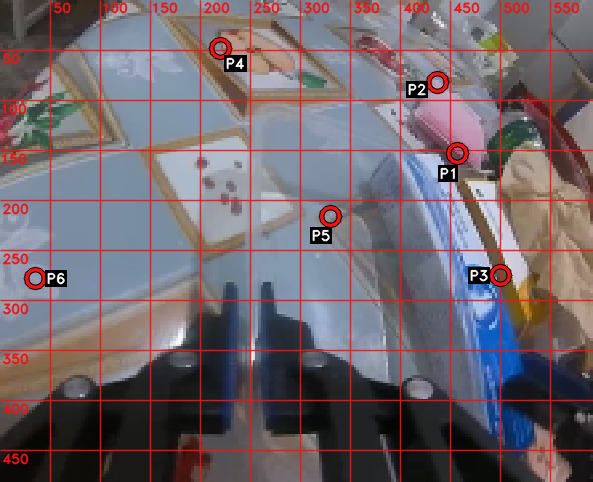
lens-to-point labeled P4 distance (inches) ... 9.1
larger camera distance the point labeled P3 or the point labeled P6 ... point labeled P3
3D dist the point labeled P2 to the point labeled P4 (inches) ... 9.4
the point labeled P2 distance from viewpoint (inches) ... 12.9
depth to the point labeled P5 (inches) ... 7.8
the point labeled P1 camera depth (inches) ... 11.4
